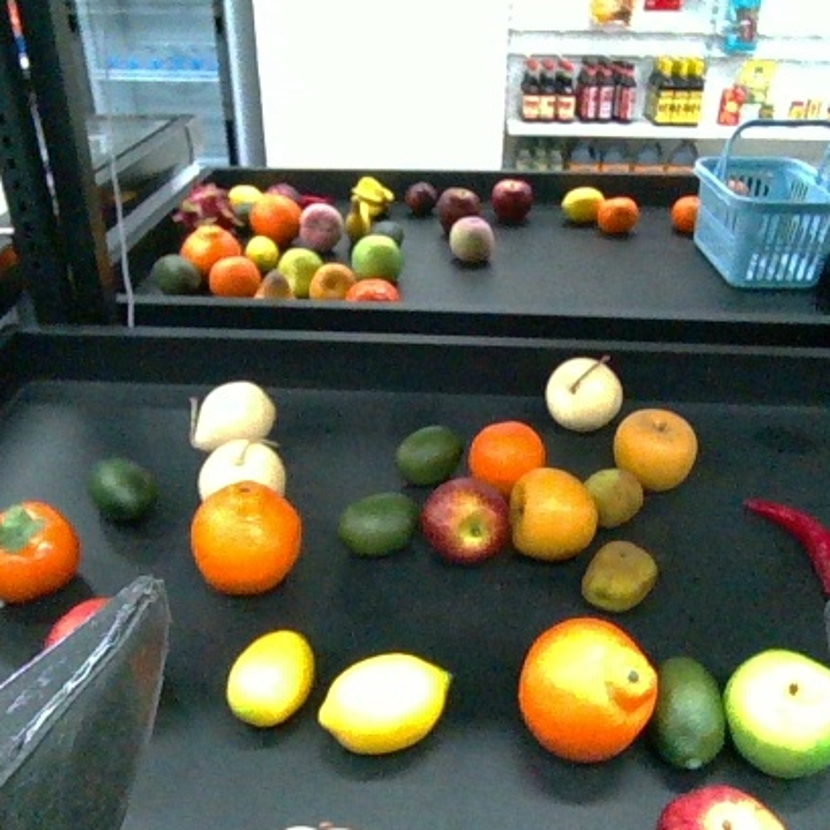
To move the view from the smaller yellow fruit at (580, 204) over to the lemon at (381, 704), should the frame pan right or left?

left

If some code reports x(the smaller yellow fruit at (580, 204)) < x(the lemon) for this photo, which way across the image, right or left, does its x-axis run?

left

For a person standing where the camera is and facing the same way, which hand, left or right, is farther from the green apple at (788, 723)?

left

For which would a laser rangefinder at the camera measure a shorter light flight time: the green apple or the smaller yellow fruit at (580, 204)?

the green apple

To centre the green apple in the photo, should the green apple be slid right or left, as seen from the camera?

left

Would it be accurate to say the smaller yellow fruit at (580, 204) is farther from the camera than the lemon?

yes

